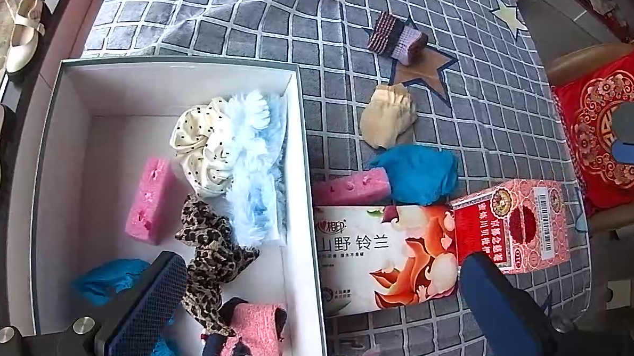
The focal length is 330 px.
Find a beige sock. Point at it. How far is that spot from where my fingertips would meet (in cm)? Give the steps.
Where the fingertips would meet: pixel (322, 247), depth ≈ 13.1 cm
Beige sock: pixel (391, 112), depth ≈ 35.5 cm
Ahead = object depth - fingertip depth = 35.5 - 13.1 = 22.4 cm
Right of the fingertips ≈ 7.6 cm
Down from the fingertips ≈ -9.0 cm
Distance = √(ahead² + right² + down²) = √(22.4² + 7.6² + (-9.0)²) = 25.3 cm
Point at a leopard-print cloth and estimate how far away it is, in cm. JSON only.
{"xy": [219, 260], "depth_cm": 23.8}
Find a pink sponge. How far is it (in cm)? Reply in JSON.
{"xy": [148, 205], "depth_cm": 23.5}
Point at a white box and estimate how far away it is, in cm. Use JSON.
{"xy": [113, 114], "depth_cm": 28.3}
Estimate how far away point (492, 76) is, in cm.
50.0
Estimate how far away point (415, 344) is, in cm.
30.9
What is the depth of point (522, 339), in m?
0.063
